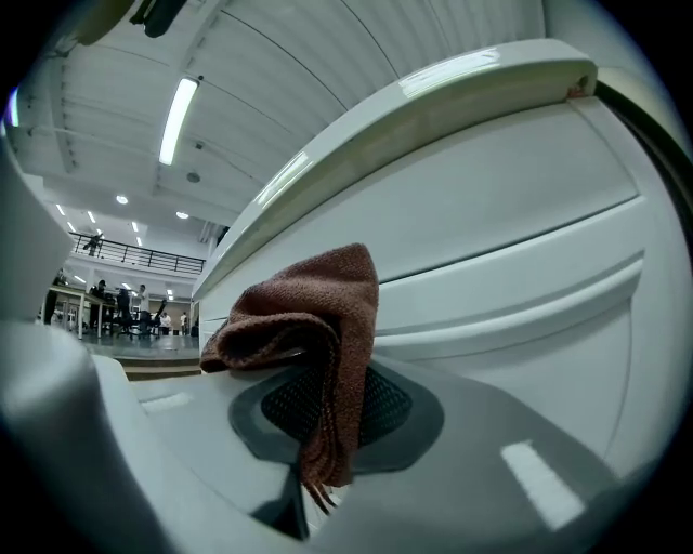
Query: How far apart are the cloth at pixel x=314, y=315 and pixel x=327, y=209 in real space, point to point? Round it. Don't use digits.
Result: Twelve centimetres
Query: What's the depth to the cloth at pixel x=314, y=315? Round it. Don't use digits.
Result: Eight centimetres
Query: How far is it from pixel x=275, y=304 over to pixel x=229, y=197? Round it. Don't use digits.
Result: Three hundred sixty-eight centimetres
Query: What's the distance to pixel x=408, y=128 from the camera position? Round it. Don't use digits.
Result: Nine centimetres
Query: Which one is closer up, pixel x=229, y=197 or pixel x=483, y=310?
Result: Pixel x=483, y=310
